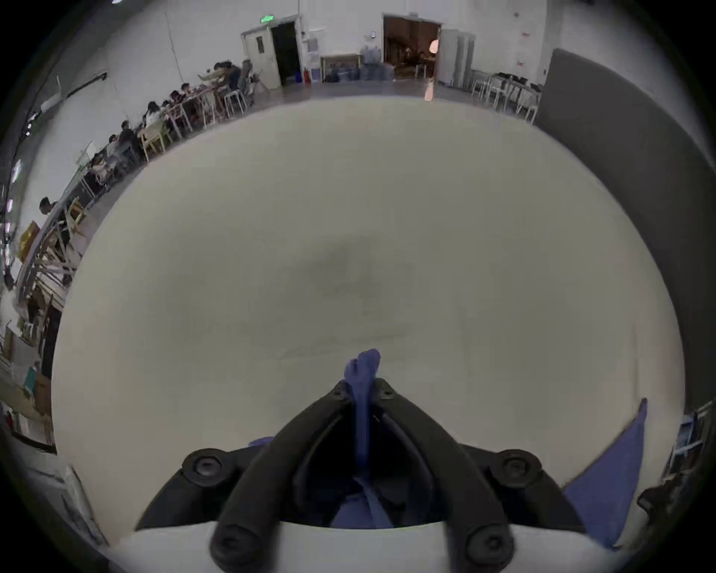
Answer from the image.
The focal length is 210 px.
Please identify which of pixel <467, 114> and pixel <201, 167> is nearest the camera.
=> Pixel <201, 167> is nearer.
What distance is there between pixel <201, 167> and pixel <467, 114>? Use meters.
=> approx 0.919 m
